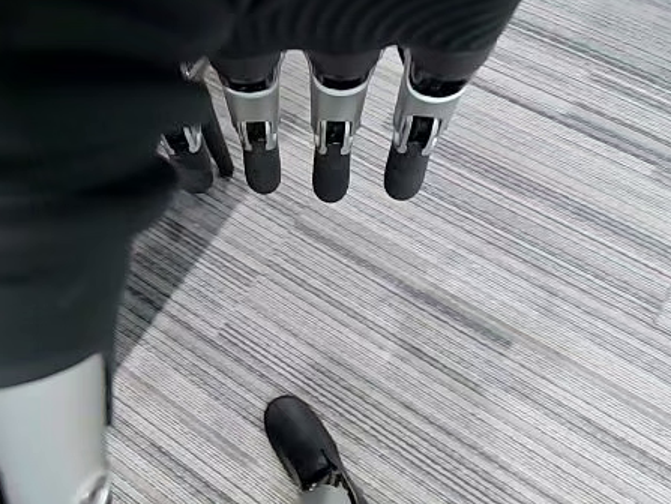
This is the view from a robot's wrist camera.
Need to know if the point at (421,335) is further from the camera than the point at (3,365).
A) No
B) Yes
Answer: B
What is the depth value of the point at (527,485)?
A) 24.0 cm
B) 85.1 cm
C) 36.6 cm
D) 55.8 cm
Answer: D
What's the camera's distance to the point at (159,363)?
A) 116.2 cm
B) 61.9 cm
Answer: B
Please report the distance between the lens and the point at (427,434).
A) 366.8 cm
B) 58.1 cm
C) 107.3 cm
D) 198.4 cm
Answer: B
Depth estimate for the point at (340,120), please.
A) 29.5 cm
B) 55.0 cm
C) 15.8 cm
Answer: C
Tell me the distance from the viewpoint to the point at (389,267).
A) 115.3 cm
B) 65.8 cm
C) 37.6 cm
Answer: B
What distance is there between the point at (427,434) and the point at (389,267)?
A) 22.2 cm
B) 35.4 cm
Answer: A
